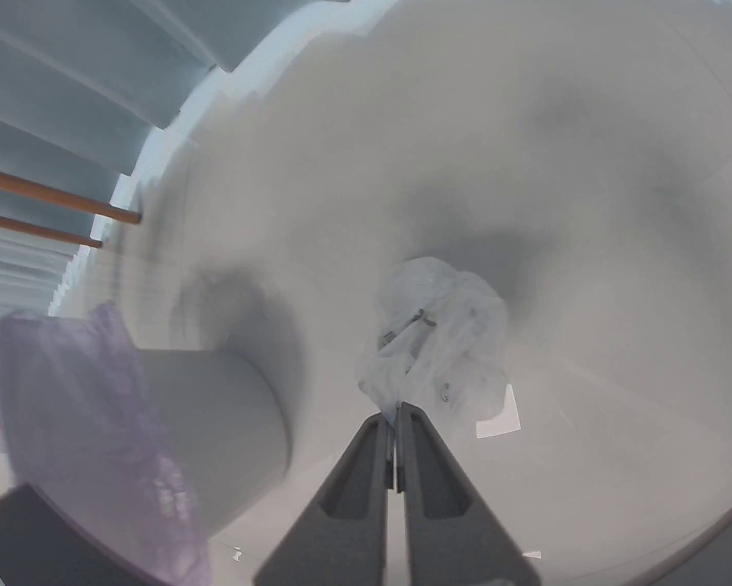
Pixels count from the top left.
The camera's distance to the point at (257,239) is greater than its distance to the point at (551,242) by 0.128 m.
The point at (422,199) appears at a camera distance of 0.214 m.
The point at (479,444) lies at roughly 0.169 m from the camera.
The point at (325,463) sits 0.236 m from the camera.
